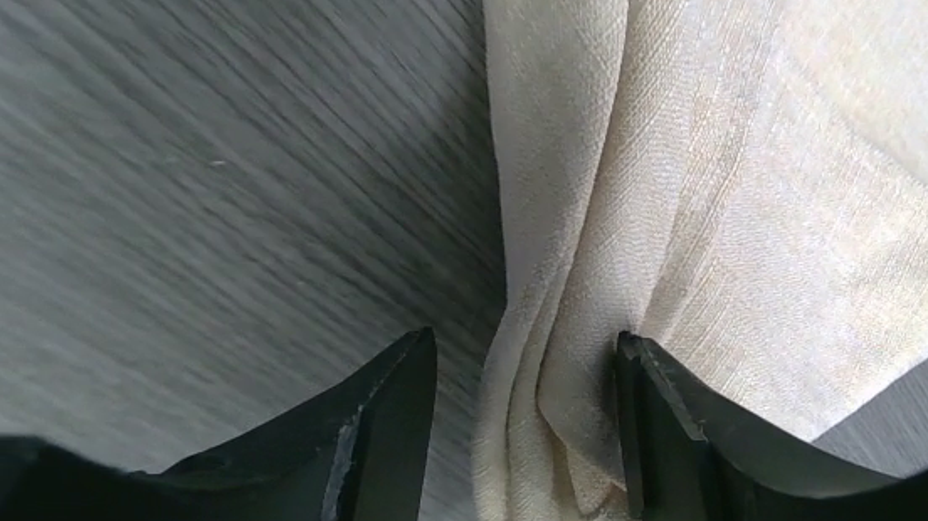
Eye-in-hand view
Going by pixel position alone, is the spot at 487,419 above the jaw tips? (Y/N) N
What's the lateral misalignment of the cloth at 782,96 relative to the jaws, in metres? right by 0.071 meters
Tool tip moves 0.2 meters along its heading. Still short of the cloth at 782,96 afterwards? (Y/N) N
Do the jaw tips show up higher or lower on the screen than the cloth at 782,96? lower
